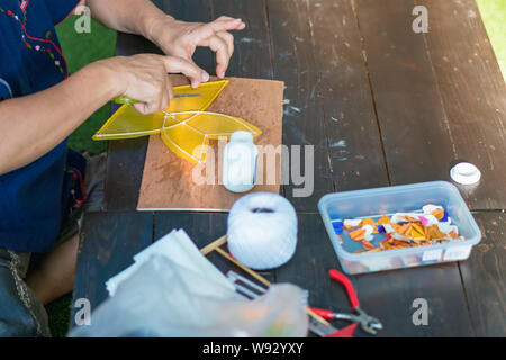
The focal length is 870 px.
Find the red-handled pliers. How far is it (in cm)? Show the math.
Location: (355, 305)
Endpoints: (328, 270), (375, 334)
Size in pixels = √((375 − 328)² + (334 − 270)²) = 79 px
Real size ≈ 9.6 cm
Depth = focal length × real size ÷ size in pixels = 870 × 9.6 ÷ 79 = 105.7 cm
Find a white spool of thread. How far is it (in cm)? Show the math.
Location: (262, 231)
Endpoints: (262, 192), (262, 269)
Size in pixels = 269 − 192 = 77 px
Real size ≈ 9.5 cm
Depth = focal length × real size ÷ size in pixels = 870 × 9.5 ÷ 77 = 107.3 cm
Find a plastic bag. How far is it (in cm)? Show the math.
Location: (193, 307)
Endpoints: (77, 327), (306, 314)
Size in pixels = √((306 − 77)² + (327 − 314)²) = 229 px
Real size ≈ 25.9 cm
Depth = focal length × real size ÷ size in pixels = 870 × 25.9 ÷ 229 = 98.4 cm
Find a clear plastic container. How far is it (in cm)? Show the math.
Location: (389, 208)
Endpoints: (325, 225), (476, 224)
Size in pixels = √((476 − 325)² + (225 − 224)²) = 151 px
Real size ≈ 20.0 cm
Depth = focal length × real size ÷ size in pixels = 870 × 20.0 ÷ 151 = 115.2 cm
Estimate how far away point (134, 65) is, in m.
1.273
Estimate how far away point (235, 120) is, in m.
1.276
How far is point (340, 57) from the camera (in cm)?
137.6
